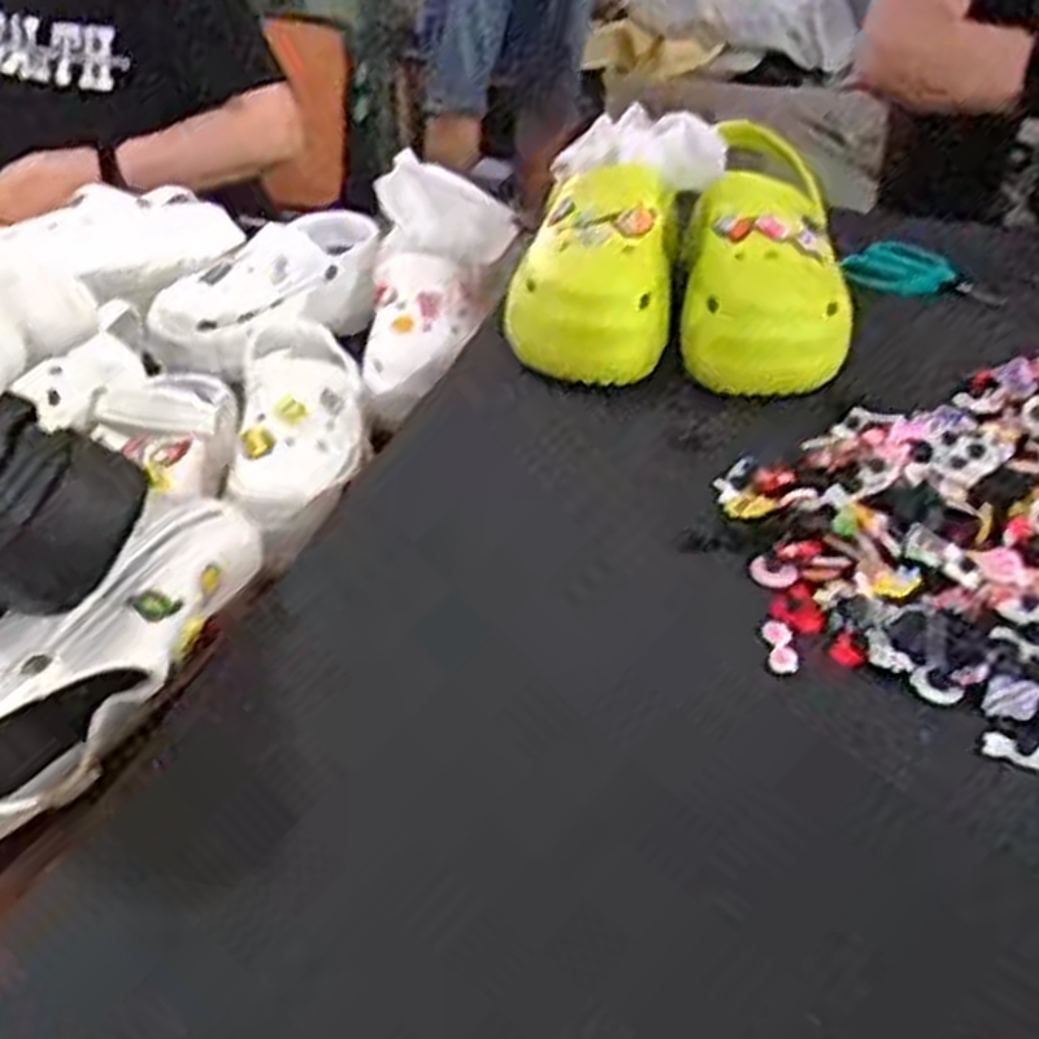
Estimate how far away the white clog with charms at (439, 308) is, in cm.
106.5
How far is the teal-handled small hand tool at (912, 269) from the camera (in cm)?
104.1
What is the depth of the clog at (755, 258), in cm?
94.8
